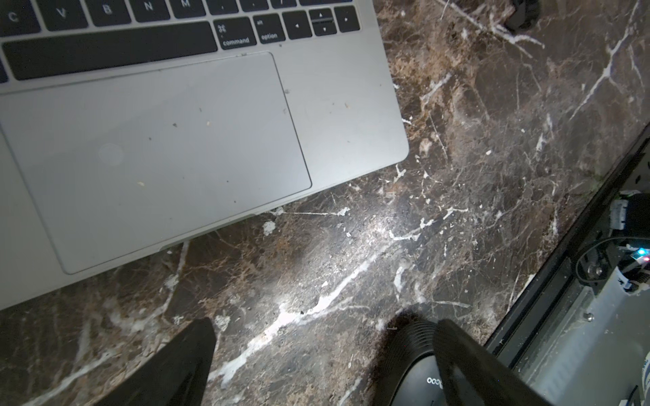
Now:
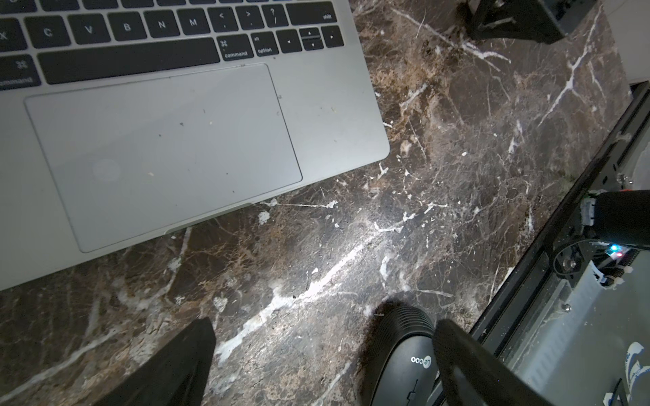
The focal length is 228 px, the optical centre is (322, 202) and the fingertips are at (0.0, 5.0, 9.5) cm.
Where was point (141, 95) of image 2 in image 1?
[127, 92]
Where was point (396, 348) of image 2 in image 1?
[412, 367]
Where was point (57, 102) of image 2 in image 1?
[28, 101]
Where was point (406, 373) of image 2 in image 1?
[421, 393]
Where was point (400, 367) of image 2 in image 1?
[415, 387]
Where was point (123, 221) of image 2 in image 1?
[111, 237]
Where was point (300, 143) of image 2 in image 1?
[309, 144]
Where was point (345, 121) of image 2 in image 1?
[360, 119]
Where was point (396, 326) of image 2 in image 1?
[413, 343]
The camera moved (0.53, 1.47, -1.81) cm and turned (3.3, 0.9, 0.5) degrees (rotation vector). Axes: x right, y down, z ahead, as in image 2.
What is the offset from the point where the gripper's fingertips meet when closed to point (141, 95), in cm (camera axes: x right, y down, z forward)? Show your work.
In image 1: (127, 92)
Lens distortion: small
Without the rotation = (127, 92) rotated by (-3.3, -0.9, -0.5) degrees = (125, 108)
Shift in x = 125 - 141 = -16 px
Pixels from centre = 125 - 322 = -197 px
Depth = (focal length * move right - pixels from centre * move ahead) / shift = (228 * 0.53 - (-197) * (-1.81)) / (-16) = (120.84 - 356.57) / (-16) = -235.73 / (-16) = 14.7 cm
Right of the camera ~ -11.7 cm
Down from the camera ~ -6.5 cm
Offset = (right, down, depth) - fingertips = (-11.7, -6.5, 14.7) - (0.0, 5.0, 9.5) = (-11.7, -11.5, 5.2) cm
Between the fingers? no
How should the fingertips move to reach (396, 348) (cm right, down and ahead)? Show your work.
In image 1: (412, 367)
Lens distortion: small
Without the rotation = (412, 367) rotated by (-3.3, -0.9, -0.5) degrees = (413, 386)
Shift in y = 386 - 348 = 38 px
Pixels from centre = 386 - 202 = 184 px
Depth = (focal length * move down - pixels from centre * move ahead) / shift = (228 * 1.47 - 184 * (-1.81)) / 38 = (335.16 - (-333.04)) / 38 = 668.2 / 38 = 17.6 cm
Right of the camera ~ 5.8 cm
Down from the camera ~ 10.6 cm
Offset = (right, down, depth) - fingertips = (5.8, 10.6, 17.6) - (0.0, 5.0, 9.5) = (5.8, 5.6, 8.1) cm
Between the fingers? no
